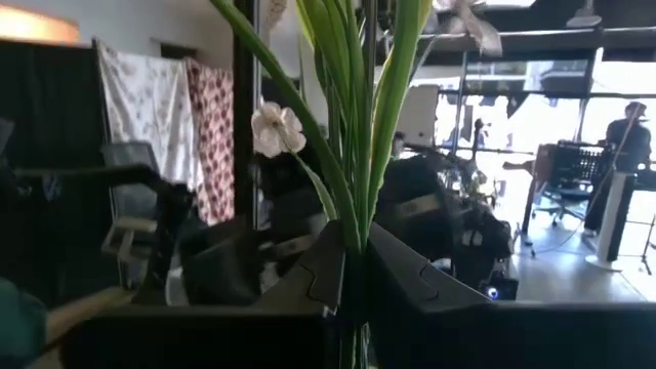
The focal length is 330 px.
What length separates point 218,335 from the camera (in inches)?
1.32

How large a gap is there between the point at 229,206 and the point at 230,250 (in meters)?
3.62

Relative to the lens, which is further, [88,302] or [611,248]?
[611,248]

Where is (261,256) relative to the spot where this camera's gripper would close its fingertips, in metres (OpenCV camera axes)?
(-0.052, 0.031, 0.110)

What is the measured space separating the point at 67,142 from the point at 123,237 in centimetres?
72.6

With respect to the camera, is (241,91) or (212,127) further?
(212,127)

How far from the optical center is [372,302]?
8.6cm

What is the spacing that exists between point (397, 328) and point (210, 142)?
3.61 metres

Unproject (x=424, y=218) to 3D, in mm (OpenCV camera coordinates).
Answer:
(66, 25, 218)

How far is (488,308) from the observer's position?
0.04 m

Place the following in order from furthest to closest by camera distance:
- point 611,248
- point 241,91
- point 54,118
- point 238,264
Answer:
point 611,248 > point 54,118 > point 241,91 > point 238,264

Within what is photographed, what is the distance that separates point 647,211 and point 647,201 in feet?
0.31

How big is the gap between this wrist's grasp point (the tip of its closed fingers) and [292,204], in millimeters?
127

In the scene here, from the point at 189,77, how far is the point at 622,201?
412.2cm

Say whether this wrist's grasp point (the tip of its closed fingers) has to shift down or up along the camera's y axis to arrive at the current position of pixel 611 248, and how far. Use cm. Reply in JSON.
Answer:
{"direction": "down", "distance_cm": 59.5}

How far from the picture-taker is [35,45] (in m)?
2.01

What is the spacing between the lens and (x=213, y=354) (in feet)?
0.11

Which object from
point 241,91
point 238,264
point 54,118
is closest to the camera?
point 238,264

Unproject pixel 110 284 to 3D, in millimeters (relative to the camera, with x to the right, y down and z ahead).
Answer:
(-1578, 759, 2419)

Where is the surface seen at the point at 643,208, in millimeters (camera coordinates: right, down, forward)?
(2929, 250, 3012)

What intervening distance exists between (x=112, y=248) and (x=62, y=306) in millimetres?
571

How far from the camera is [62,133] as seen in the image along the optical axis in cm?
213.2

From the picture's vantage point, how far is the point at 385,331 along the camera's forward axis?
0.243 ft

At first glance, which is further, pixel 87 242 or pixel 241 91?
pixel 87 242

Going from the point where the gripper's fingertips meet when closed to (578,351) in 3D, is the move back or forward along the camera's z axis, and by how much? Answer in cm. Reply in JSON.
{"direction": "back", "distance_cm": 7.4}

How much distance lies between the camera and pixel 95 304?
7.259ft

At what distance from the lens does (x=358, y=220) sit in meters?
0.11
